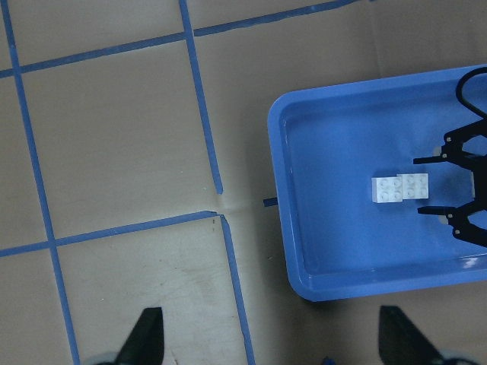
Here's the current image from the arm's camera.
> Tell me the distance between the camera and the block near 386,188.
About 18 inches
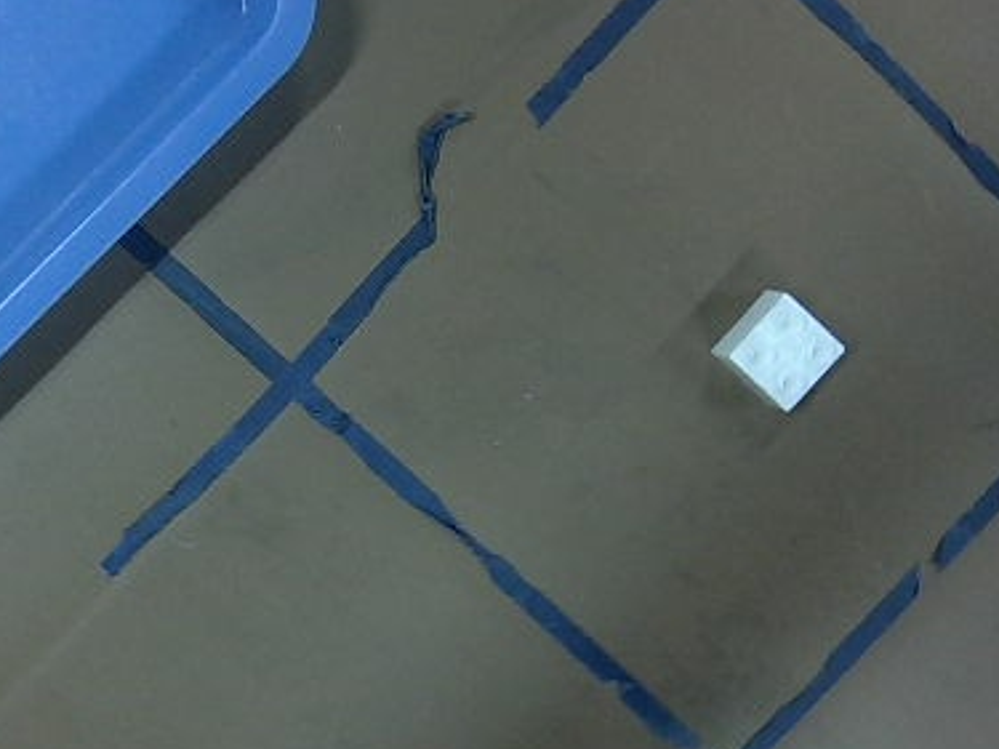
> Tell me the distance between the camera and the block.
About 18 inches
